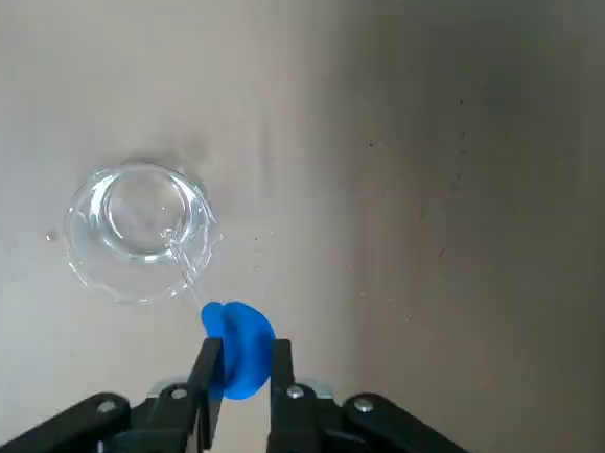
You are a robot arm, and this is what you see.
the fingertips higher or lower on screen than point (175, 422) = higher
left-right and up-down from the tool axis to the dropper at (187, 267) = 7 cm to the left, then 2 cm down
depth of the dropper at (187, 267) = 39 cm
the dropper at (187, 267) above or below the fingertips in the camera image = above
